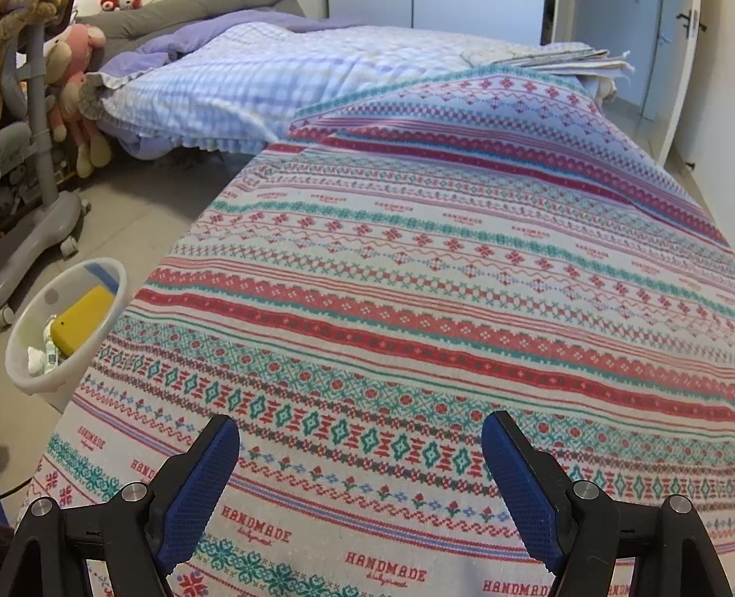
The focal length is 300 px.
(1) Depth reading at the patterned cloth at (436, 304) (m)? No need to be exact. Reply in plain English.
Solution: Roughly 0.24 m from the viewpoint.
(2) Point (350, 139) — depth (m)? No need to be exact. Reply in plain English.
Solution: Depth: 0.40 m.
(3) I need to know which is nearer the camera, point (78, 232) or point (327, 371). Reply in plain English.
Solution: Point (327, 371) sits closer.
(4) If I'm looking through this camera, how far away is point (237, 406) (m)? No need to be exact. Reply in plain English.
Solution: Looks like 0.18 m.
(5) Let me know whether point (492, 219) is farther from the camera than 0.5 m.
Solution: no
(6) Give me the range from the camera to point (531, 85). (Unit: m) No need to be exact. Reply in plain English.
Solution: Its depth is about 0.31 m.
